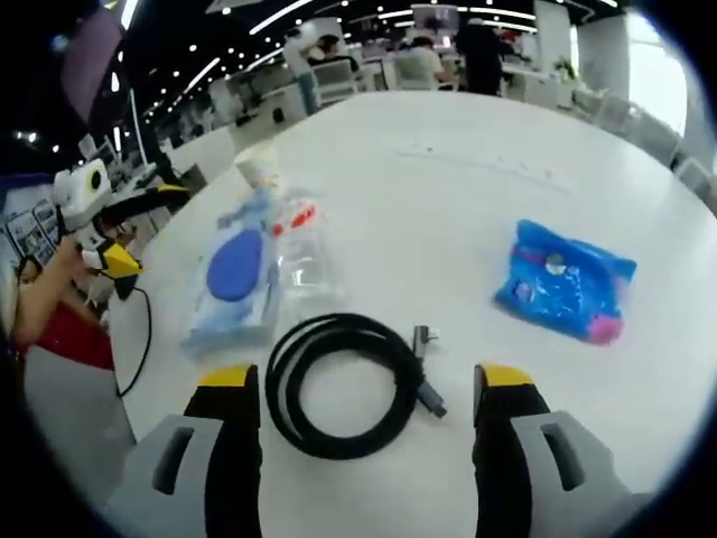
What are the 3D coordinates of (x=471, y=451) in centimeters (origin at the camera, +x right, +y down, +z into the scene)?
(6.7, 11.7, 10.3)

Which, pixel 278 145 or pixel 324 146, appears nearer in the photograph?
pixel 324 146

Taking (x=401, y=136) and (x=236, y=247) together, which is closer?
(x=236, y=247)

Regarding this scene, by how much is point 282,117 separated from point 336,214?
506.6 cm

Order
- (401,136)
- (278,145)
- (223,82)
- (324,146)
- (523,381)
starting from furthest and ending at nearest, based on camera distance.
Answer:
(223,82) > (278,145) > (324,146) > (401,136) > (523,381)

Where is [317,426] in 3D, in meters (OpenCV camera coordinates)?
(-0.032, 0.111, 0.133)

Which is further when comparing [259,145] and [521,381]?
[259,145]

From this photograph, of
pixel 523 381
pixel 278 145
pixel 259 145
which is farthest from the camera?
pixel 278 145

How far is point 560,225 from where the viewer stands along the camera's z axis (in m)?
0.196

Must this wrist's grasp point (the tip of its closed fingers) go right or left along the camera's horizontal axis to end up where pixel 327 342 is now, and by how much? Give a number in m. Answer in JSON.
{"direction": "left", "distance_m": 0.037}

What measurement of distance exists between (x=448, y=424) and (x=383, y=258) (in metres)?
0.150

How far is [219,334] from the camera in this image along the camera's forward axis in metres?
0.174

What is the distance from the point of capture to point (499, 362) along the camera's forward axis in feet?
0.448

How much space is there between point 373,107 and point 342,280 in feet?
2.123

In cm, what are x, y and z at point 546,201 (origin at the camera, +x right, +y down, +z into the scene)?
(22.5, -7.8, 22.4)

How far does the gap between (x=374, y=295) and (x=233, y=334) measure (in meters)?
0.127

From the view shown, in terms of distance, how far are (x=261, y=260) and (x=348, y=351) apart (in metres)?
0.144

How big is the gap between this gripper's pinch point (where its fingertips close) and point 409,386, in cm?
2.6

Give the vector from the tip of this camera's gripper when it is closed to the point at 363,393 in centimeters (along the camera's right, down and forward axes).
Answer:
(-1.2, 3.3, 1.7)

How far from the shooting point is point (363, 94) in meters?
0.833

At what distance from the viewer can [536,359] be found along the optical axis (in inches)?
5.05

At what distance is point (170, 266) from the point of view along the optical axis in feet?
0.987

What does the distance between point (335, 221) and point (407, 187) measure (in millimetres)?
100

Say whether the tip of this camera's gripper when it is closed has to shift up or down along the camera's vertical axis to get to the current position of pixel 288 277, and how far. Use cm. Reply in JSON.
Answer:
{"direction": "up", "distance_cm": 4.5}

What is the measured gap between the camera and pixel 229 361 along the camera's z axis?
177mm

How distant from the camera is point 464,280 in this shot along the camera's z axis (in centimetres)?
18.5

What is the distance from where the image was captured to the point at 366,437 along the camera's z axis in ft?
0.387
